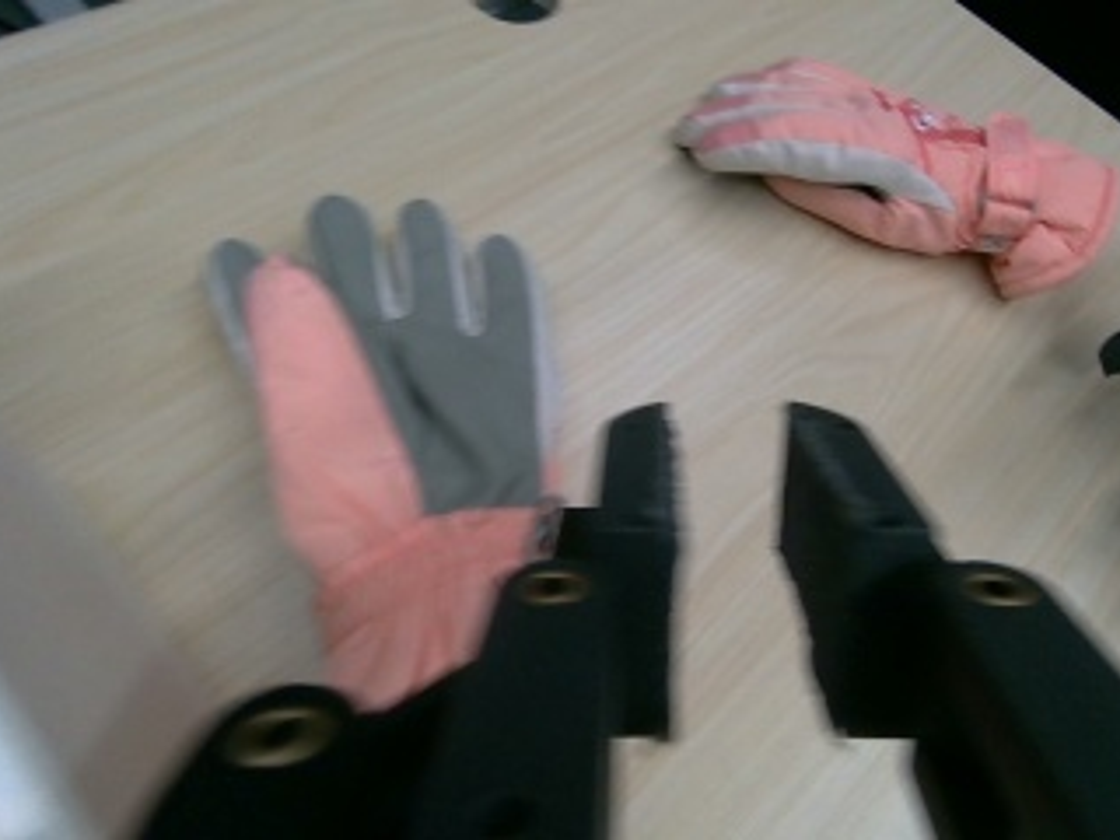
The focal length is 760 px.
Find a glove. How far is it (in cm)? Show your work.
Pixel: (936, 183)
Opposite edges: (718, 84), (1102, 245)
Size in the image = sqrt((1102 - 718)^2 + (245 - 84)^2) = 416 px
Actual size ≈ 20.0 cm
Depth = focal length * actual size / size in the image = 760 * 20.0 / 416 = 36.5 cm
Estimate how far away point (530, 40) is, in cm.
39.8
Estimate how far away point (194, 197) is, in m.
0.314
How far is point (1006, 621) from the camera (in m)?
0.066
